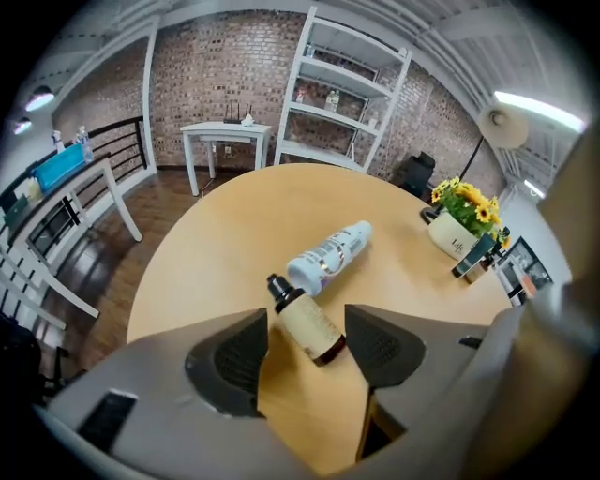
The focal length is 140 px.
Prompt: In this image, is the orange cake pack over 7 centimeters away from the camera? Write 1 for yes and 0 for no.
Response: Not in frame.

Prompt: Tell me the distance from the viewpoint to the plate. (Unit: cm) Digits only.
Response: Not in this picture.

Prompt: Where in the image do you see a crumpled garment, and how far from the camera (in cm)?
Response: Can't see any crumpled garment.

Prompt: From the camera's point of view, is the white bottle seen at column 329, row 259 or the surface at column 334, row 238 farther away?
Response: surface at column 334, row 238

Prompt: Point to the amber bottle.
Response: column 307, row 323

